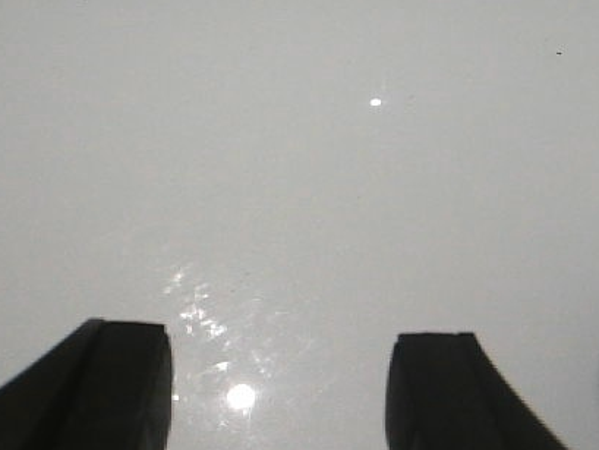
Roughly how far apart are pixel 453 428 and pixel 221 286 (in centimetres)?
42.2

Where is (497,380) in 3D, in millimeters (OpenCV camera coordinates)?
(27, 22, 101)

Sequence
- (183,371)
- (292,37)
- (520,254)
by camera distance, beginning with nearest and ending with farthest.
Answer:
(183,371) → (520,254) → (292,37)

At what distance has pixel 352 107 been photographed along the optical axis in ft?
2.115

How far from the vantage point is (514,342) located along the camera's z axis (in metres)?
0.474

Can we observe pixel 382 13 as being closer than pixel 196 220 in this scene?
No

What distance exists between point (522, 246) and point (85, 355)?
0.469m

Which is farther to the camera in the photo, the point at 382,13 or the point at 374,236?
the point at 382,13

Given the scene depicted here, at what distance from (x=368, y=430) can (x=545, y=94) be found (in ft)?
1.238

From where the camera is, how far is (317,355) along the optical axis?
0.466 metres

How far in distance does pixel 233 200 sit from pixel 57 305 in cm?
15.4

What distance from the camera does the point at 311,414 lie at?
1.434 ft

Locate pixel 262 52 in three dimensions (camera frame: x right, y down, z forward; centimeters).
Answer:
(-3.6, -17.1, 70.8)

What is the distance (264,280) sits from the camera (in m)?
0.508

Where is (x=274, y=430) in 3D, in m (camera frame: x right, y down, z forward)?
(-0.015, 0.122, 0.430)

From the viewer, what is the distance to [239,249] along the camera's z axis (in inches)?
20.82

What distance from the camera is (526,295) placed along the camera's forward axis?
19.69 inches

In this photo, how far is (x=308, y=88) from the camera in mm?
666

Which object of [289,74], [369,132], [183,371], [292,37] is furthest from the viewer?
[292,37]

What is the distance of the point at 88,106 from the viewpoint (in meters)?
0.648

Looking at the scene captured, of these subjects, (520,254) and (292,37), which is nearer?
(520,254)

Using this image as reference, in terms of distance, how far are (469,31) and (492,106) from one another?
12.3 cm

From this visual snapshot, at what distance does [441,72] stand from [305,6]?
0.584 feet
